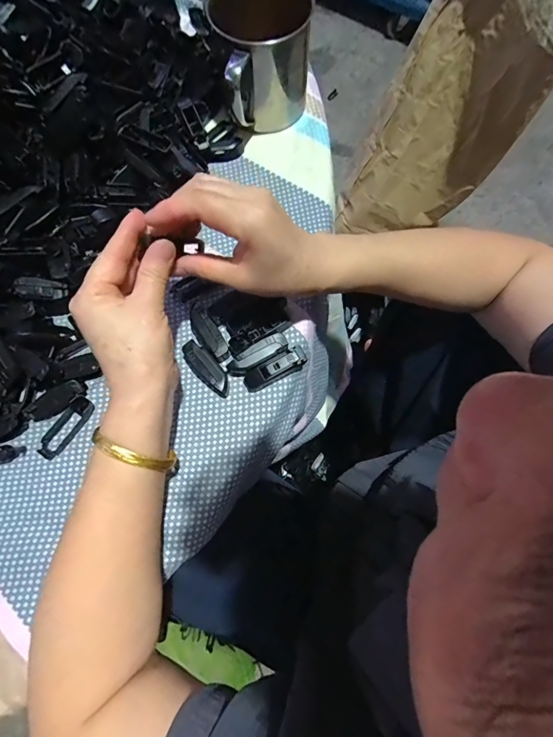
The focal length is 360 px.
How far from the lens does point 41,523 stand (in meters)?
0.29

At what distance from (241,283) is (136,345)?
85 mm

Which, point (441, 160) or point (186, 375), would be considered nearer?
point (186, 375)

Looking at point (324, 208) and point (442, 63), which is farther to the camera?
point (442, 63)

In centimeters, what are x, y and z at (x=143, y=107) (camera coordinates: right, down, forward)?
(-13.0, -25.6, 35.7)

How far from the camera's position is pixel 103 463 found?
23.2cm

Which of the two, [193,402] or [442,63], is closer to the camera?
[193,402]

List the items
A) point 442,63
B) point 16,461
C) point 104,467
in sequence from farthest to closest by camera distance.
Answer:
point 442,63, point 16,461, point 104,467

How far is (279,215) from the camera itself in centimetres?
24.4

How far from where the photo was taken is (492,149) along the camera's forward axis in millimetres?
821

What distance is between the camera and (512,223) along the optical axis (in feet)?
4.24

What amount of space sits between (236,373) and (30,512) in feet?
0.66

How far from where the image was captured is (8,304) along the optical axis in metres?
0.31

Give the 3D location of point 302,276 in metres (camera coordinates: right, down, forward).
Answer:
(0.019, -0.066, 0.263)

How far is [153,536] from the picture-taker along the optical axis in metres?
0.25

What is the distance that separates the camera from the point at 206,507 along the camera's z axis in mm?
290

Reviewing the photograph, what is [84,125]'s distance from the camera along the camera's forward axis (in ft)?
1.06

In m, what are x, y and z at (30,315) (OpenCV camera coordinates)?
(-0.205, -0.044, 0.304)

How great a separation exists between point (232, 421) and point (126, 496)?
0.10 metres

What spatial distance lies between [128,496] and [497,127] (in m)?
0.97

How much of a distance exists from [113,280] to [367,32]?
6.633ft

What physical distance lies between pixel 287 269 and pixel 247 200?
0.05m

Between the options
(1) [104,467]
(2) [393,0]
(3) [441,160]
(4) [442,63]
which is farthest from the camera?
(2) [393,0]
